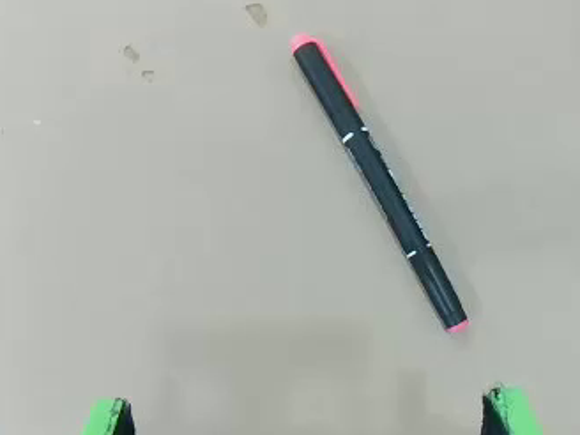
The camera sees the spot at pixel <324, 214> at a depth of 253mm.
As for the spot at pixel <61, 110> and the spot at pixel <549, 368>, the farther away is the spot at pixel <61, 110>.
The image puts the spot at pixel <244, 358> at a depth of 250mm.
The spot at pixel <545, 18> is at a depth of 251mm.
Looking through the camera, the spot at pixel <225, 50> is about 269mm away.
From the lens, the spot at pixel <172, 167> is about 265mm away.
